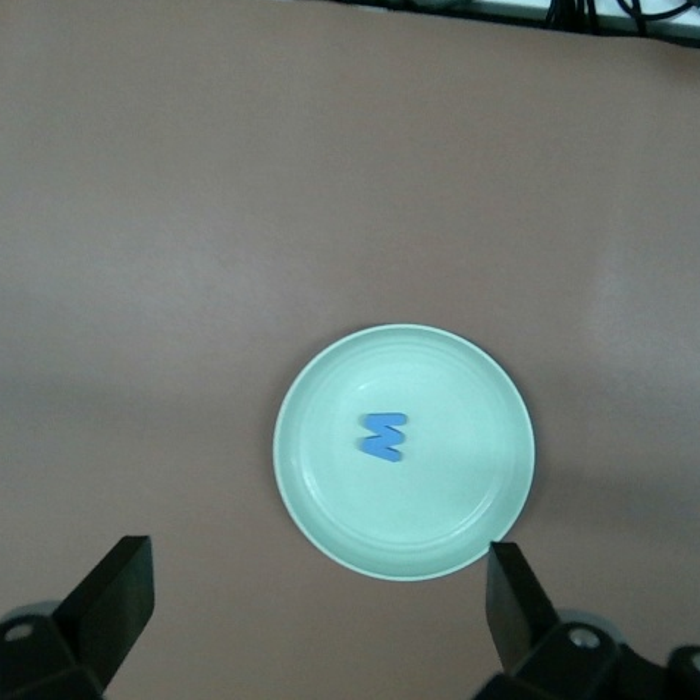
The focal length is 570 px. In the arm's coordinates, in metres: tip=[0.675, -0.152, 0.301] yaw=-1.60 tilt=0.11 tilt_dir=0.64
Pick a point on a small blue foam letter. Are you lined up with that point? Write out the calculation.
Small blue foam letter: at (379, 443)
Spot straight below the gripper: (370, 431)
Gap right in the picture ≈ 0.006 m
Gap up in the picture ≈ -0.010 m
Picture right, in the arm's axes = (cos(yaw), sin(yaw)) = (cos(-1.60), sin(-1.60)) = (-0.029, -1.000)
Picture up, in the arm's axes = (-sin(yaw), cos(yaw)) = (1.000, -0.029)
Move = gap right · picture right + gap up · picture up = 0.006 · (-0.029, -1.000) + (-0.010) · (1.000, -0.029) = (-0.010, -0.006) m
New position = tip + move = (0.675, -0.152) + (-0.010, -0.006) = (0.665, -0.158) m
Distance to move = √((-0.010)² + (-0.006)²) = 0.012 m
Lined up (within 0.02 m)? 0.012 < 0.02, so yes
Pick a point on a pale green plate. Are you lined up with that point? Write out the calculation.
Pale green plate: at (399, 501)
Spot straight below the gripper: (370, 431)
Gap right in the picture ≈ 0.023 m
Gap up in the picture ≈ -0.056 m
Picture right, in the arm's axes = (cos(yaw), sin(yaw)) = (cos(-1.60), sin(-1.60)) = (-0.029, -1.000)
Picture up, in the arm's axes = (-sin(yaw), cos(yaw)) = (1.000, -0.029)
Move = gap right · picture right + gap up · picture up = 0.023 · (-0.029, -1.000) + (-0.056) · (1.000, -0.029) = (-0.057, -0.021) m
New position = tip + move = (0.675, -0.152) + (-0.057, -0.021) = (0.618, -0.173) m
Distance to move = √((-0.057)² + (-0.021)²) = 0.061 m
Lined up (within 0.02 m)? 0.061 ≥ 0.02, so no
